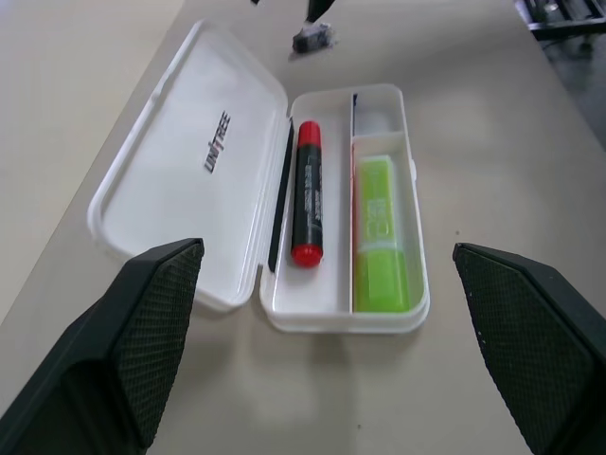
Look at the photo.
the red marker at (307, 192), width
Answer: Approximately 1.8 cm.
What depth would a depth sensor at the camera report for the red marker at (307, 192)?
Answer: Looks like 25.1 cm.
